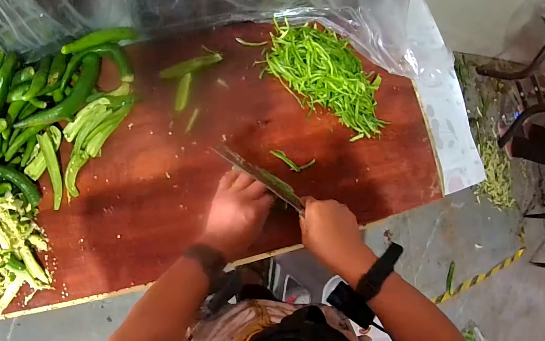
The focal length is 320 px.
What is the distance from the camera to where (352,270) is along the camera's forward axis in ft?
1.20

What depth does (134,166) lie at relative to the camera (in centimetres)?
45.5

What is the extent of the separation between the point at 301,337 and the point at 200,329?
13.7cm

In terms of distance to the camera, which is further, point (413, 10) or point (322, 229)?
point (413, 10)

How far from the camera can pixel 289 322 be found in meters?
0.35

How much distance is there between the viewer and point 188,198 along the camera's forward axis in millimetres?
466

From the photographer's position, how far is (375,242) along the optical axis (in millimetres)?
1358

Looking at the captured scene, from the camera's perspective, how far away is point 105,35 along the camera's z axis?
435 mm

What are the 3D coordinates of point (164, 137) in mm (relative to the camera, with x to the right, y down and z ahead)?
(-164, -53, 471)

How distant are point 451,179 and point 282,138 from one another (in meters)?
0.39

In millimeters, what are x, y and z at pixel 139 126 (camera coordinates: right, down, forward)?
(-203, -74, 465)

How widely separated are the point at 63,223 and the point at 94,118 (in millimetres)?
173

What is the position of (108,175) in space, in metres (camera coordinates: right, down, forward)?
(-0.250, 0.001, 0.443)

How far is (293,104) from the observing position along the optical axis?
0.53 metres

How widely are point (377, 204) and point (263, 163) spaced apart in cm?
21.7

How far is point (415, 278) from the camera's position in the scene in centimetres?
149.2

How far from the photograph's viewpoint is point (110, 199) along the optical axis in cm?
43.8

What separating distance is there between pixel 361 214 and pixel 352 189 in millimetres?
47

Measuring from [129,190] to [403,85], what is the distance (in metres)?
0.55
